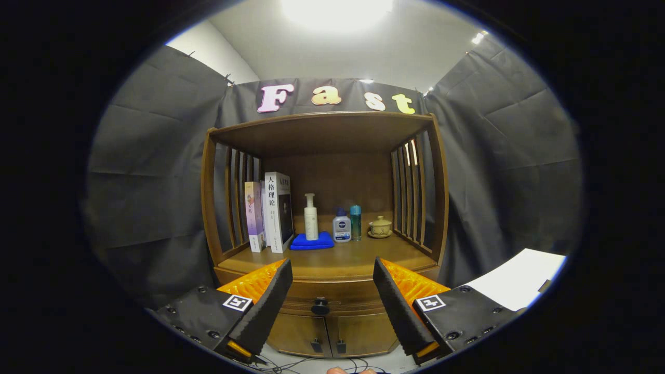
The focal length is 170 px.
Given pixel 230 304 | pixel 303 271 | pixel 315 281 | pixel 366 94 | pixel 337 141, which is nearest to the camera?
pixel 230 304

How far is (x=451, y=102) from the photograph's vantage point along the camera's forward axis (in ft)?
3.171

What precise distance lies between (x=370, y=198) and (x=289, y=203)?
11.86 inches

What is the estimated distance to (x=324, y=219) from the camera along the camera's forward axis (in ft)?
2.111

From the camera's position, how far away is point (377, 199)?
2.116ft

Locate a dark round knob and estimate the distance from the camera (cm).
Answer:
[320,306], 27.2 cm

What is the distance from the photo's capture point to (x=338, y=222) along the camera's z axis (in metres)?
0.538

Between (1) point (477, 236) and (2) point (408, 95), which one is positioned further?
(2) point (408, 95)

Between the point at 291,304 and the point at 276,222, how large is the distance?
0.253 m

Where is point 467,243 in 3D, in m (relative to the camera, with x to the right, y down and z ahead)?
(0.775, 0.340, 0.744)

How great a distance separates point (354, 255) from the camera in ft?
1.409

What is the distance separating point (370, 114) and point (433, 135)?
162 millimetres

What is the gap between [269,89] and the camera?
3.930 ft

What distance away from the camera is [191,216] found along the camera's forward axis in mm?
640

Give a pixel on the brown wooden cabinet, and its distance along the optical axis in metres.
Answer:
[325,244], 0.492 metres

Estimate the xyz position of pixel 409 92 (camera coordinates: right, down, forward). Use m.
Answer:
(0.760, -1.220, 1.352)

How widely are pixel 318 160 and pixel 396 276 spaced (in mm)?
597

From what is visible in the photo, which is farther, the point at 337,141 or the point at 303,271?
the point at 337,141

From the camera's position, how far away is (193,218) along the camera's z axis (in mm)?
648
